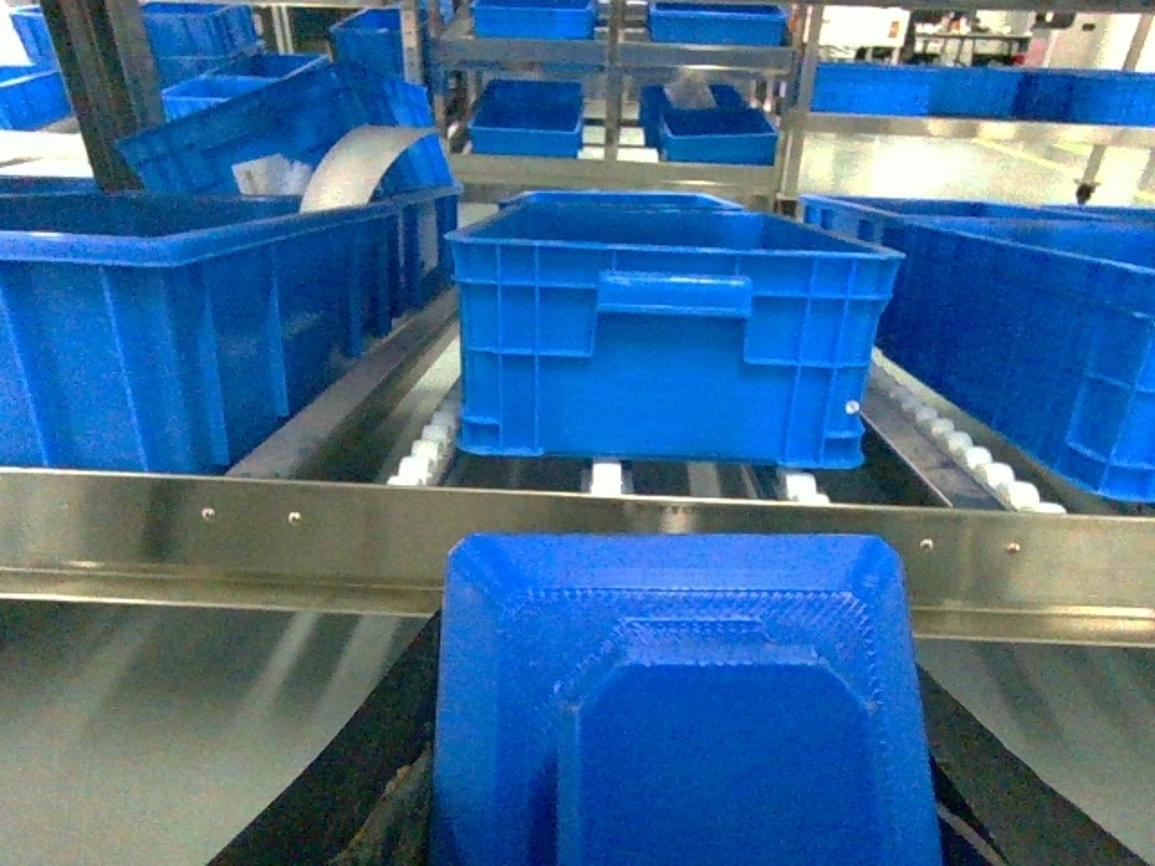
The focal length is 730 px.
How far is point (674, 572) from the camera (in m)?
0.068
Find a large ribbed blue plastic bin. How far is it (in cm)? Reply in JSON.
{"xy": [675, 699], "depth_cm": 6.0}
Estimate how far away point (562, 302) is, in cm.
50.3
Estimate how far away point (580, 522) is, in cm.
46.3
